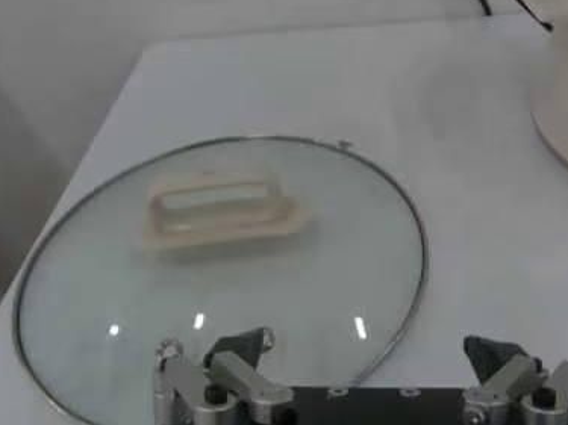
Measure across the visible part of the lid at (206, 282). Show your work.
Physical span ≈ 27.7 cm
Opposite edges: (14, 337), (420, 223)
Span in pixels = √((420 - 14)² + (337 - 223)²) = 422 px
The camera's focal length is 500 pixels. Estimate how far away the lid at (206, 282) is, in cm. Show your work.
Depth = focal length × physical span / span in pixels = 500 × 27.7 / 422 = 32.8 cm
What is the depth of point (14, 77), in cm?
64.6
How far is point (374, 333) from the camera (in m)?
0.301
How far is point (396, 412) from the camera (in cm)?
15.0
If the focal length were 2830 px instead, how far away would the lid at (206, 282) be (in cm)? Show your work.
Depth = focal length × physical span / span in pixels = 2830 × 27.7 / 422 = 185.8 cm
